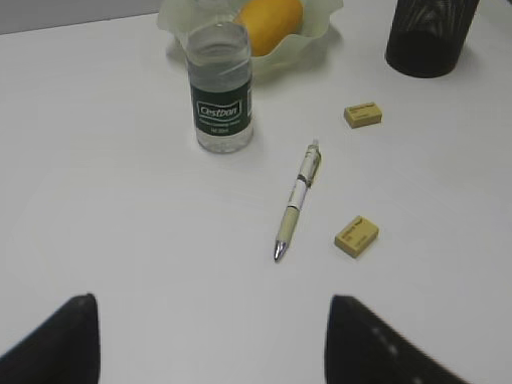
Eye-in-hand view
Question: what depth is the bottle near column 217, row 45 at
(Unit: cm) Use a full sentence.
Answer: In camera coordinates, the bottle near column 217, row 45 has a depth of 40.8 cm.

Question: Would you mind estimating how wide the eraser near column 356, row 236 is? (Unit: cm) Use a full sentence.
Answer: In reality, the eraser near column 356, row 236 is 2.2 cm wide.

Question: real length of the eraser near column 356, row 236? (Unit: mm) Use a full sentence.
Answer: The overall length of the eraser near column 356, row 236 works out to 33 mm.

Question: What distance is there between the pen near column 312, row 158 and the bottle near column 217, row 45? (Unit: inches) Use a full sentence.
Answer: A straight line from the pen near column 312, row 158 to the bottle near column 217, row 45 would be 5.4 in long.

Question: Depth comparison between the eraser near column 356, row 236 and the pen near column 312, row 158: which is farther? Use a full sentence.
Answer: Comparing the eraser near column 356, row 236 with the pen near column 312, row 158, the object at greater depth is the pen.

